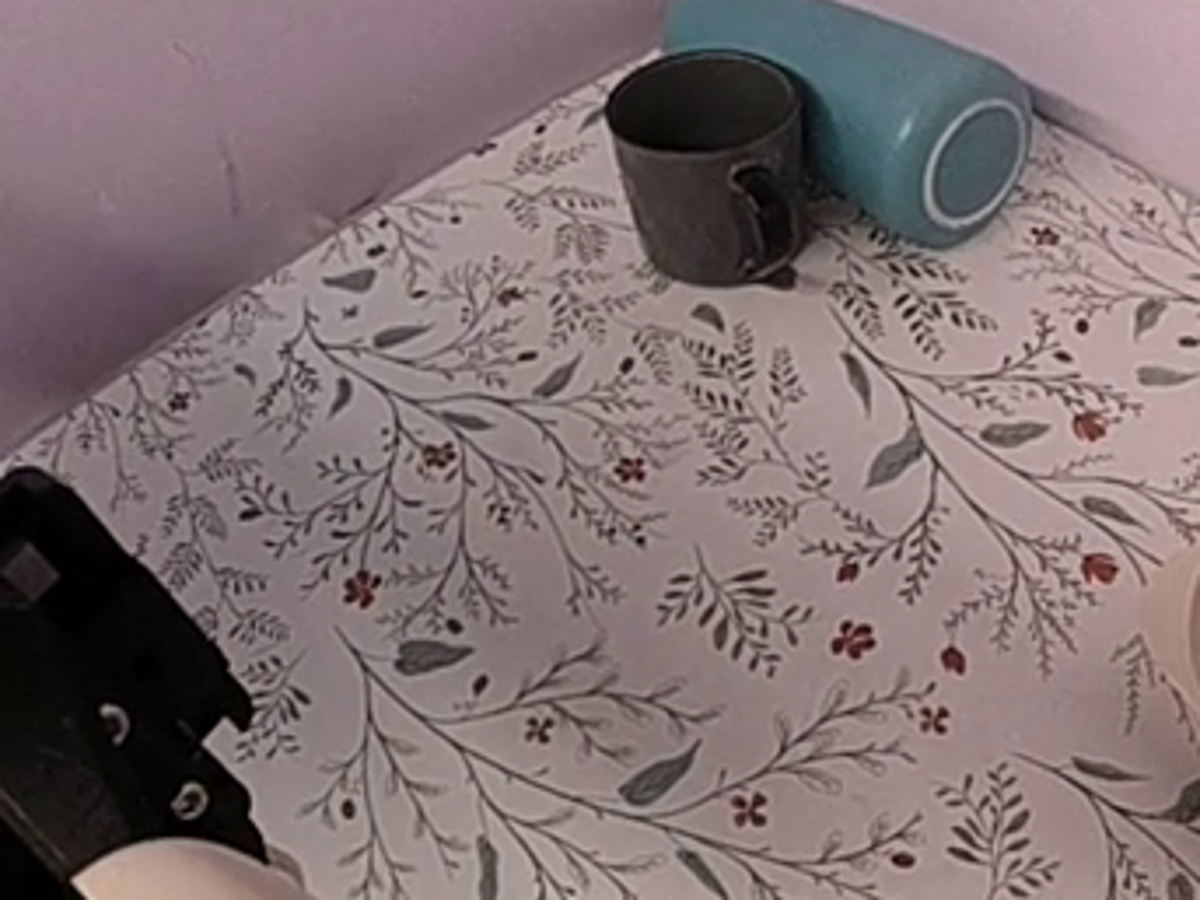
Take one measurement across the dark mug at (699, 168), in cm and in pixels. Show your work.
True size ≈ 8.3 cm
Opposite edges: (620, 168), (802, 168)
Apparent size = 802 - 620 = 182 px
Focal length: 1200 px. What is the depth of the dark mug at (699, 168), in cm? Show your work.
Distance from the camera = focal length * true size / apparent size = 1200 * 8.3 / 182 = 54.7 cm
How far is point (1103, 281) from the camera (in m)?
0.521
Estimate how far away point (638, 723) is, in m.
0.447
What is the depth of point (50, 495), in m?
0.172
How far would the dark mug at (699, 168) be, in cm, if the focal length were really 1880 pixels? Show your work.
Distance from the camera = focal length * true size / apparent size = 1880 * 8.3 / 182 = 85.7 cm
